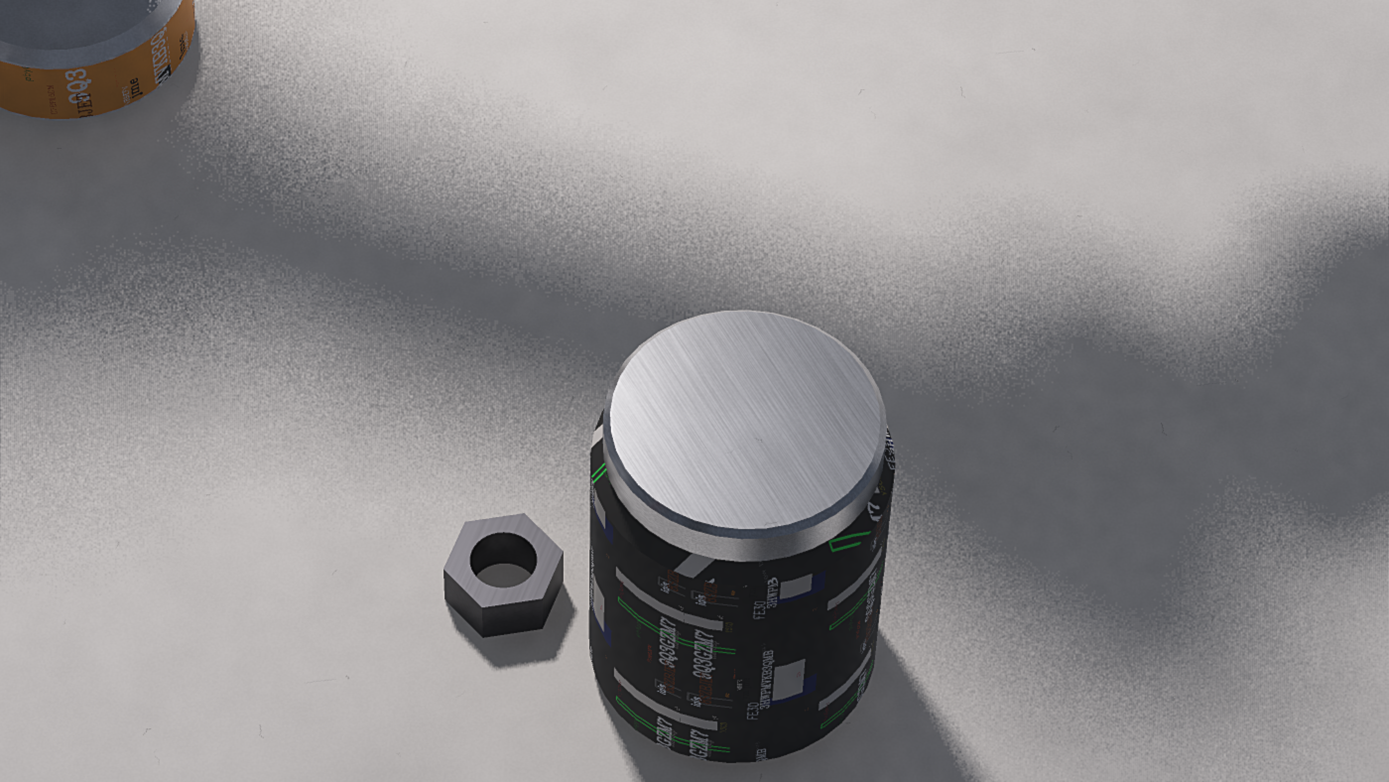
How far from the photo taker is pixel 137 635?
4.276 ft

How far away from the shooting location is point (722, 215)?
1407 millimetres

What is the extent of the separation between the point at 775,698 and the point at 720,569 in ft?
0.22

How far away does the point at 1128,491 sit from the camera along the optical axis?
1.34 m

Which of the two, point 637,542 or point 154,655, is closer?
point 637,542

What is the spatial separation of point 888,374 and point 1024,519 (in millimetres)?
69

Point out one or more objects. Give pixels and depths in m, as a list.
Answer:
- nut (496, 549): 1.315 m

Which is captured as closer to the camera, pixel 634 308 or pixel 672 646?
pixel 672 646

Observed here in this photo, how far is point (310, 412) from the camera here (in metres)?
1.35

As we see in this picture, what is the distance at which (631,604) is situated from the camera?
1.23 metres

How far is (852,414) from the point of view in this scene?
121.1 centimetres

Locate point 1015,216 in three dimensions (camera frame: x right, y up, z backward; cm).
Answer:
(10.6, 5.7, -141.0)

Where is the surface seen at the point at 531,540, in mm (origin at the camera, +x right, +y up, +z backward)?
(-50, -46, -1307)

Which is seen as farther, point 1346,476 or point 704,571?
point 1346,476

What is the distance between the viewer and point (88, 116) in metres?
1.42

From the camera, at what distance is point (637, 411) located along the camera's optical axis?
1.21 meters

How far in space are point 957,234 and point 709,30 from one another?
0.392ft

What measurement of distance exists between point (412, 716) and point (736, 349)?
16.0cm
